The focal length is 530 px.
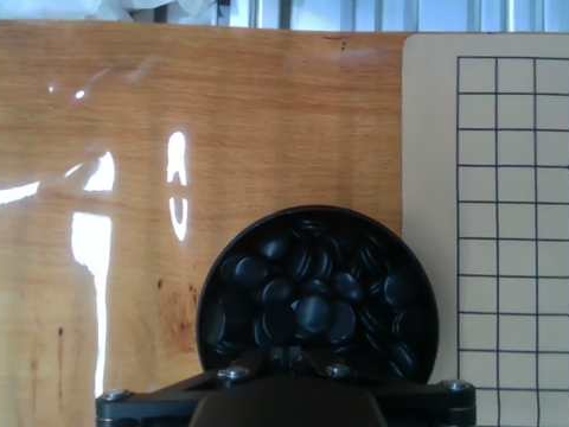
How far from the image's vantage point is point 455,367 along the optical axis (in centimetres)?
32.7

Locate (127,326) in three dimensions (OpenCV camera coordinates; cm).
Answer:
(-9.6, 7.0, 33.3)

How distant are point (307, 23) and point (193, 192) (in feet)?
0.426

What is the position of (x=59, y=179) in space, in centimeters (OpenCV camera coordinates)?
(-13.9, -2.1, 33.7)

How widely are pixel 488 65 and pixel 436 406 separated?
269 mm

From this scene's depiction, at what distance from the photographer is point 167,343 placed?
0.332m

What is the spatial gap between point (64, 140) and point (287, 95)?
142 mm

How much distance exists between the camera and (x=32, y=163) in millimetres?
337

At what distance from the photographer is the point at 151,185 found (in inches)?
13.22

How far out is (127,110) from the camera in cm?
33.8

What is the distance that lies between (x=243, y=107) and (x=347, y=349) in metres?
0.159

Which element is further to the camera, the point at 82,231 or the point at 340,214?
the point at 82,231

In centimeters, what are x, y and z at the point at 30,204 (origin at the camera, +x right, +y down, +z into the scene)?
(-15.7, -0.6, 33.7)

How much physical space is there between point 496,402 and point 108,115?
11.68 inches

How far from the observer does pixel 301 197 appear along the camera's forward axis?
33.4 centimetres

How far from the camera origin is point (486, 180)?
0.331 meters

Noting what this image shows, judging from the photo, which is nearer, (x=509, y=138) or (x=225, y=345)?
(x=225, y=345)

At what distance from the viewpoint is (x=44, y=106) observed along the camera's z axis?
0.338m

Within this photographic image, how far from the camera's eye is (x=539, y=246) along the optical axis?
328 mm

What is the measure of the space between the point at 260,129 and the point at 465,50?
0.138 meters
